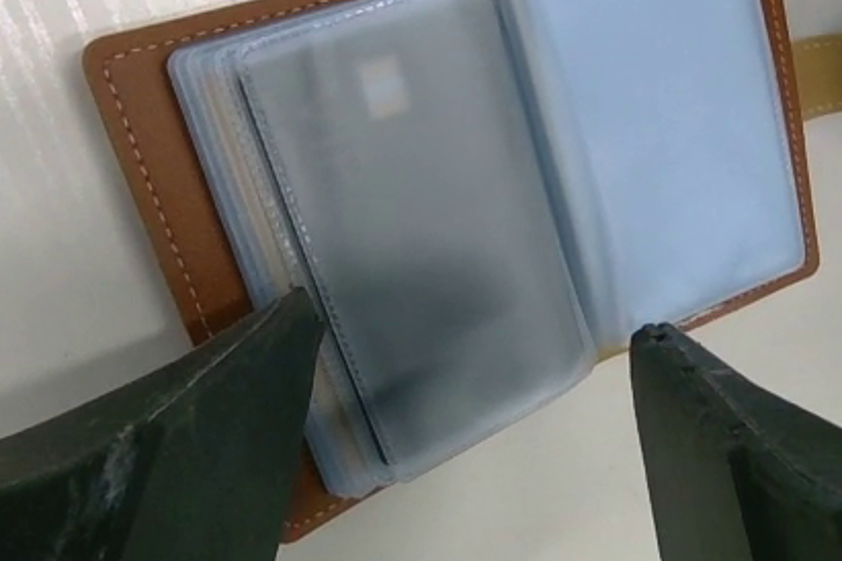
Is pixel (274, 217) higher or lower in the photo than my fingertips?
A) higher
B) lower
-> A
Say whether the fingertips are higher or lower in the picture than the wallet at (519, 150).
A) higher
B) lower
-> B
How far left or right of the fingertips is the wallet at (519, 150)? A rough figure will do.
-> right: 11mm
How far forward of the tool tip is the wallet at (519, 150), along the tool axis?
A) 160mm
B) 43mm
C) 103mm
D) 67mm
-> B
